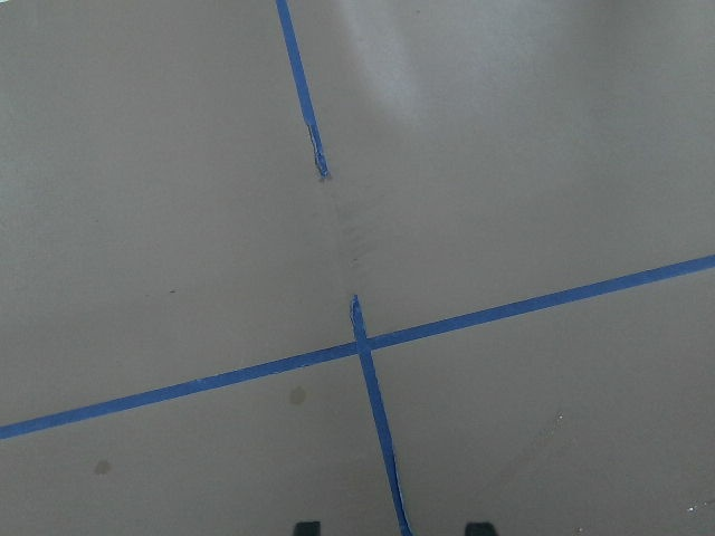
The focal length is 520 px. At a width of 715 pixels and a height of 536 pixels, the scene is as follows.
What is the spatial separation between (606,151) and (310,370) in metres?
0.312

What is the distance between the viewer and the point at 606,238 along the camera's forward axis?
1.412 feet

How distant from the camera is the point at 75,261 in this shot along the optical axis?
0.444 metres

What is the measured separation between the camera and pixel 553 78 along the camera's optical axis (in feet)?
1.516

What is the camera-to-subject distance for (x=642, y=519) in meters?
0.386

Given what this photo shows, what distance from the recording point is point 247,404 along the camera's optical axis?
41.4 centimetres

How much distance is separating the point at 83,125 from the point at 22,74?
84 mm

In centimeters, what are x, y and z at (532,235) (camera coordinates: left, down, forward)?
(-14.5, -3.0, 43.4)

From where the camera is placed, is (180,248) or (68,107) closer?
(180,248)

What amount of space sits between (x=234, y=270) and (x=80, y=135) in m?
0.192

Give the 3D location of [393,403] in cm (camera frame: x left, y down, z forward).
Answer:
(-2.8, 10.5, 41.0)

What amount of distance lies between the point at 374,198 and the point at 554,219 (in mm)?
152

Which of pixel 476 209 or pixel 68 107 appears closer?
pixel 476 209

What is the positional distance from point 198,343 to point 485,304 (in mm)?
237

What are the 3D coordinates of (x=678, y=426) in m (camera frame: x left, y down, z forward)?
(-0.246, 0.119, 0.398)

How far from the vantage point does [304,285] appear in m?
0.432

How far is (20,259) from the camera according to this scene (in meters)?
0.446

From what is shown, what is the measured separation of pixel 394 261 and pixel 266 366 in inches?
5.34

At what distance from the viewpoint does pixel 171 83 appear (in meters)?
0.475

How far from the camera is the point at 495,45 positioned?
1.546 ft

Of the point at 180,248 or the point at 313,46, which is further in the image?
the point at 313,46
